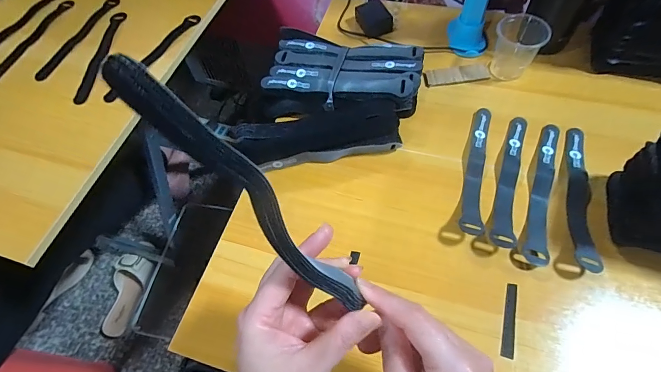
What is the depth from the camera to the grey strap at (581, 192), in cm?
40.2
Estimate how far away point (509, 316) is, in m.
0.344
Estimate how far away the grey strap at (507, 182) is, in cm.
41.9
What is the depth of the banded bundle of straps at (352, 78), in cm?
50.5
